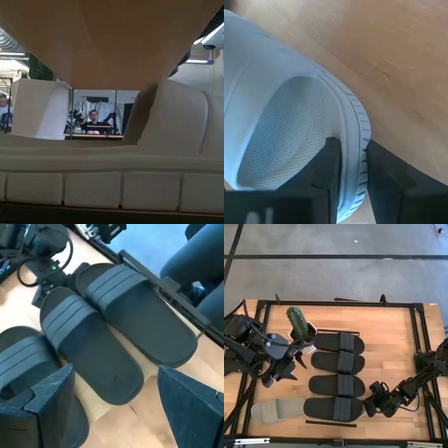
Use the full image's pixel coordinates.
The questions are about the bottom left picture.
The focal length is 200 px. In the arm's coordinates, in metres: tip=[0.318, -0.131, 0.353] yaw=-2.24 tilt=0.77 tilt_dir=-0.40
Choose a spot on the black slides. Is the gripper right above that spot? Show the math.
Black slides: pixel (102, 348)
Spot straight below the gripper: (145, 407)
Error right in the picture ≈ -0.051 m
Error up in the picture ≈ 0.079 m
Picture right, in the arm's axes = (cos(yaw), sin(yaw)) = (cos(-2.24), sin(-2.24)) = (-0.620, -0.784)
Picture up, in the arm's axes = (-sin(yaw), cos(yaw)) = (0.784, -0.620)
Move = error right × picture right + error up × picture up = -0.051 × (-0.620, -0.784) + 0.079 × (0.784, -0.620) = (0.094, -0.009) m
Target = tip + move = (0.318, -0.131) + (0.094, -0.009) = (0.412, -0.140) m
Length of the move = √(0.094² + (-0.009)²) = 0.094 m
Lined up (within 0.02 m)? 0.094 ≥ 0.02, so no
